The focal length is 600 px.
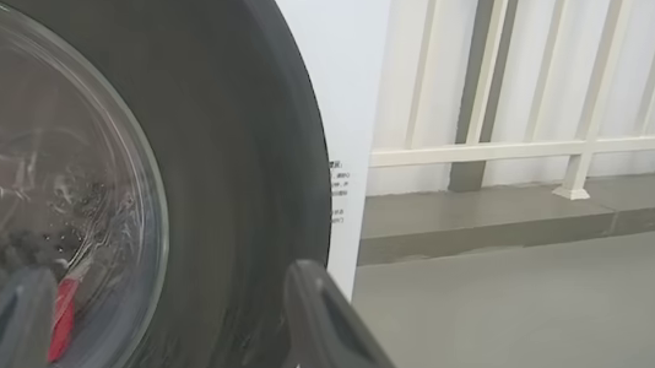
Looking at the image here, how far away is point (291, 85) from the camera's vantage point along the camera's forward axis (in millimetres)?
315

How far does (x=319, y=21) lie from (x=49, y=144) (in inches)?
7.09

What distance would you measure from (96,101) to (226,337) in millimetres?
163

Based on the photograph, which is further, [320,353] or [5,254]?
[5,254]

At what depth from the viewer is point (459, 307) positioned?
125.3 centimetres

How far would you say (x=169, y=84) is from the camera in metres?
0.30

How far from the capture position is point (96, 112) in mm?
330

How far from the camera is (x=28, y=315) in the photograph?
0.08 meters

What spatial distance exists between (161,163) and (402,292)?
1.01 m

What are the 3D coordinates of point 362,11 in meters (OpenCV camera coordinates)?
(0.020, -0.105, 0.380)

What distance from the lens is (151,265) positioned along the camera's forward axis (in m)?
0.37

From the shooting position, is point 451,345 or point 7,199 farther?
point 451,345

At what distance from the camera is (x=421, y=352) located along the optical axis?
107.8 cm

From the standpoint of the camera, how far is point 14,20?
27.8 cm

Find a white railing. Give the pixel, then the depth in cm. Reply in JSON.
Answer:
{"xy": [609, 0], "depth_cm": 159.8}

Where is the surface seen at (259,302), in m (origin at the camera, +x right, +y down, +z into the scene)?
(-0.040, 0.072, 0.362)

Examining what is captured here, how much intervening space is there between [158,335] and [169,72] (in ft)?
0.55

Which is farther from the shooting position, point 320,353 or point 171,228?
point 171,228
